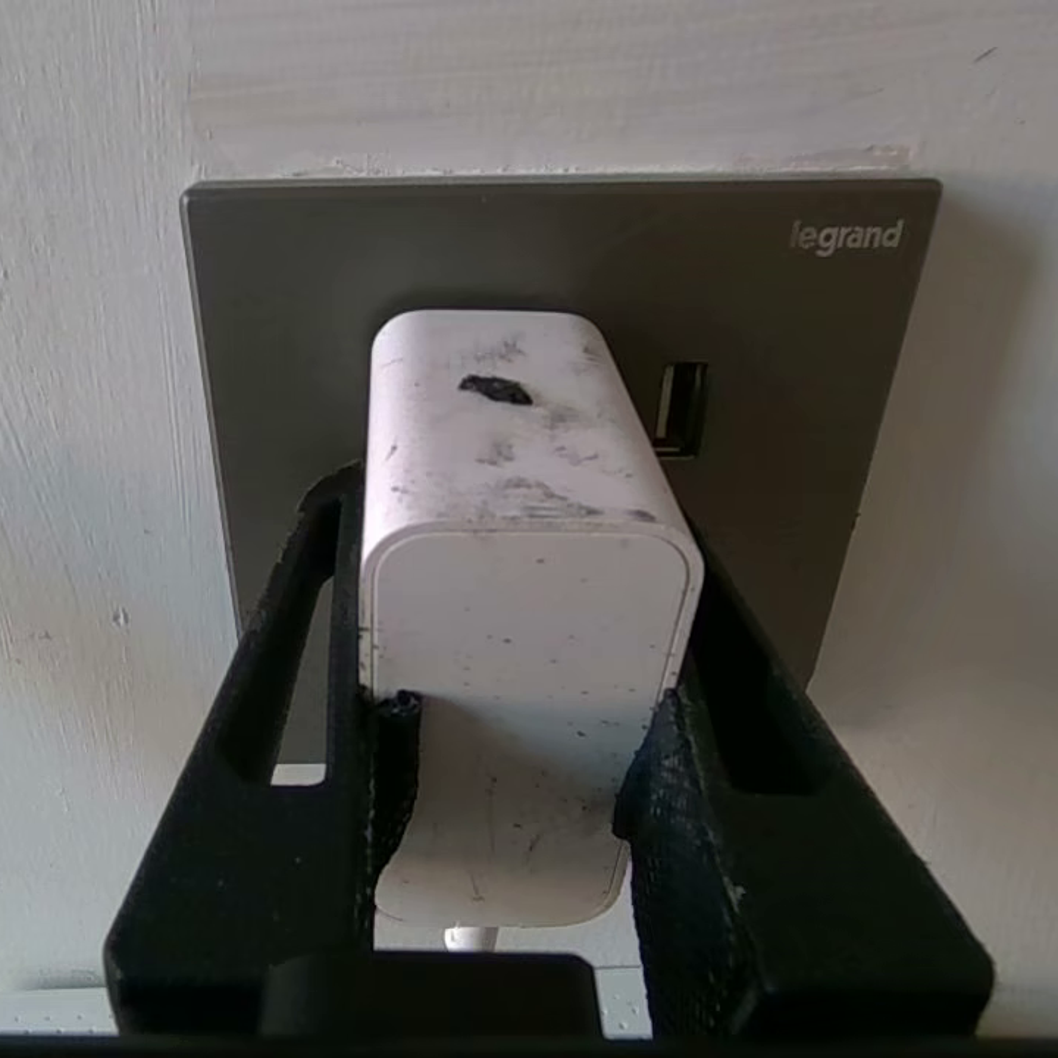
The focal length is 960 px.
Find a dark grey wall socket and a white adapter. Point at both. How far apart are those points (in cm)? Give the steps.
Dark grey wall socket: at (738, 281), depth ≈ 12.6 cm
White adapter: at (529, 585), depth ≈ 9.0 cm
Difference in the image plane ≈ 5.0 cm
Depth difference = 12.6 − 9.0 = 3.6 cm
Total distance = √(difference in the image plane² + depth difference²) = √(5.0² + 3.6²) = 6.2 cm
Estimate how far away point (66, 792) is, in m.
0.176
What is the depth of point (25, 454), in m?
0.144
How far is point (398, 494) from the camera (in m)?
0.092
